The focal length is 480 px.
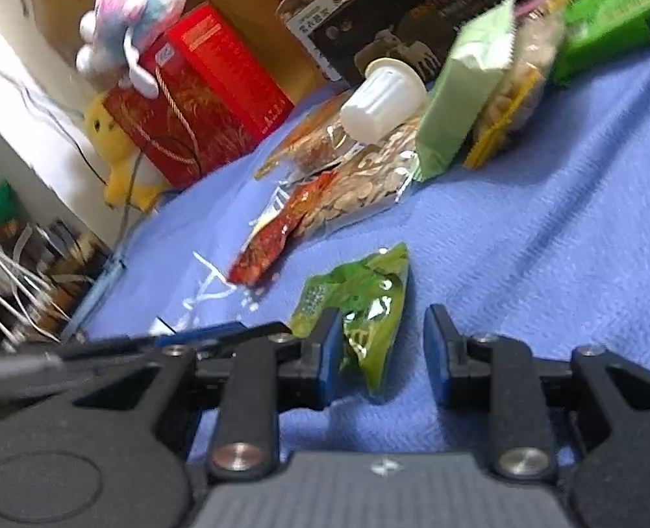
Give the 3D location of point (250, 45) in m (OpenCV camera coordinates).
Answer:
(-0.110, -0.302, 0.622)

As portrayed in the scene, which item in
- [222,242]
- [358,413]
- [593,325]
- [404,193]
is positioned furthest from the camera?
[222,242]

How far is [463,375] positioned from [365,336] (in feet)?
0.185

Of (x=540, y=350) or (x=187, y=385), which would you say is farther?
(x=540, y=350)

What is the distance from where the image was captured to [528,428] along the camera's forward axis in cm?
6.3

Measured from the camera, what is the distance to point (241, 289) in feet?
0.990

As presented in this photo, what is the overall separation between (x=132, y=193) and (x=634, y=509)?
79.3 centimetres

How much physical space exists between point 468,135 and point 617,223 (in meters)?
0.101

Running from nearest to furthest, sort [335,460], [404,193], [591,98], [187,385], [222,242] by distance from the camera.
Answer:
[335,460] < [187,385] < [591,98] < [404,193] < [222,242]

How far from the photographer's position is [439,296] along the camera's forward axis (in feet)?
0.551

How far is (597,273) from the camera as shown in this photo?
123 mm

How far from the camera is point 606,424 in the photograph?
0.198ft

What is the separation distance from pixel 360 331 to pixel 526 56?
121 mm

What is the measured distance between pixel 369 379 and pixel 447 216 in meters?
0.087

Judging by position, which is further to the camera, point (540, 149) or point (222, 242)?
point (222, 242)

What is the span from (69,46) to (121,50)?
314 millimetres

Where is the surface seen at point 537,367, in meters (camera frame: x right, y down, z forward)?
(0.041, 0.022, 0.088)

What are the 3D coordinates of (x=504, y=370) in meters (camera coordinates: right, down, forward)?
(0.032, 0.020, 0.083)

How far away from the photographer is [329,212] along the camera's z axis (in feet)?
0.875

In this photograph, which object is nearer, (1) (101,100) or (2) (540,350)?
(2) (540,350)

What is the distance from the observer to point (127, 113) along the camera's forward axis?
0.624m

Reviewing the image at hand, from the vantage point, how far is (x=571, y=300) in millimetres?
124

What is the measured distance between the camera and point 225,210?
457mm
